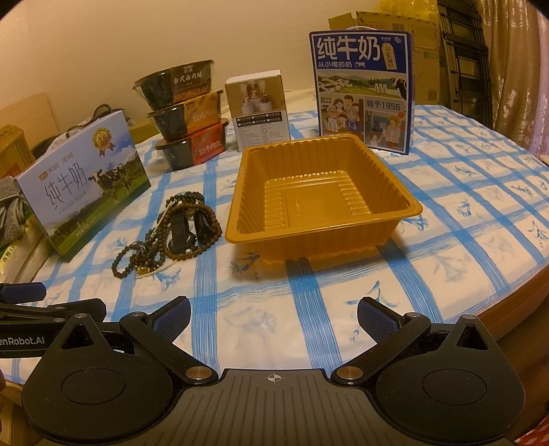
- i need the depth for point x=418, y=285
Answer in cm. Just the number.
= 24.8
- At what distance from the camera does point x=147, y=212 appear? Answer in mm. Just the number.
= 469
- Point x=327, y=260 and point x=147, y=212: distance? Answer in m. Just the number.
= 0.367
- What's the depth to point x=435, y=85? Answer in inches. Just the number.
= 31.9
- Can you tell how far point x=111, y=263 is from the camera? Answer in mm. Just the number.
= 361
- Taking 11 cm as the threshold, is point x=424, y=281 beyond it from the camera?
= Yes
